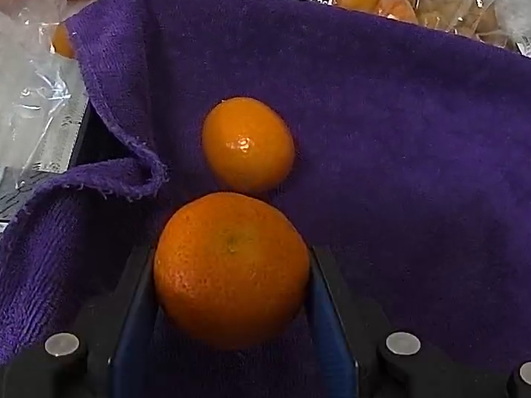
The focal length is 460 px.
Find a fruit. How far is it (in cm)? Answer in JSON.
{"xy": [231, 261], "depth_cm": 9.9}
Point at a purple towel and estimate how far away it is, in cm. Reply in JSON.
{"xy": [437, 150], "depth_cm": 20.2}
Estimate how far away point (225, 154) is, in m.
0.153
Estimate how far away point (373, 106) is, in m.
0.213
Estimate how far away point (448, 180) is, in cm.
19.0
